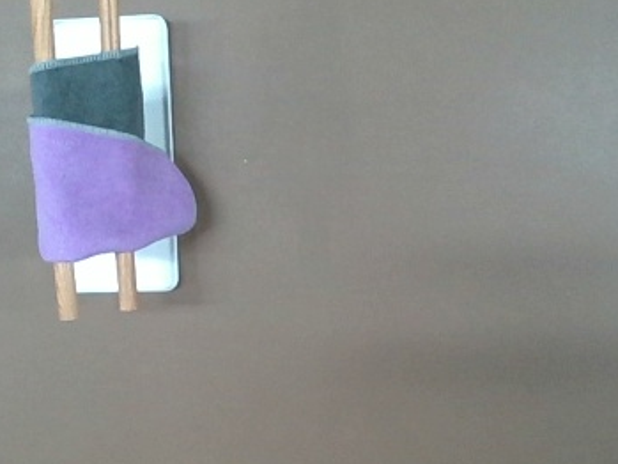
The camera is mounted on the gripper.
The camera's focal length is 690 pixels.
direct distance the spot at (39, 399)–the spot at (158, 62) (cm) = 33.1
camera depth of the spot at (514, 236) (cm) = 62.8
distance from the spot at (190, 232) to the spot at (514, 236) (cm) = 29.0
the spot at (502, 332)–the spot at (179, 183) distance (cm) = 31.9
